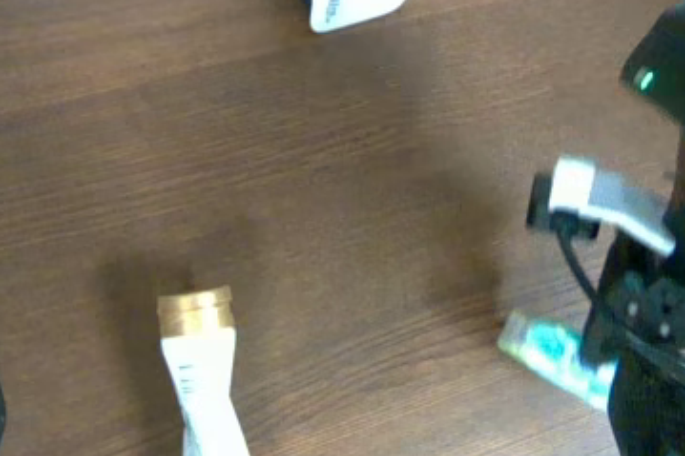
am i left of the tan cap no
Ignoring left-right and up-down, how far ahead of the fingers along the approach axis is the tan cap? 23.7 centimeters
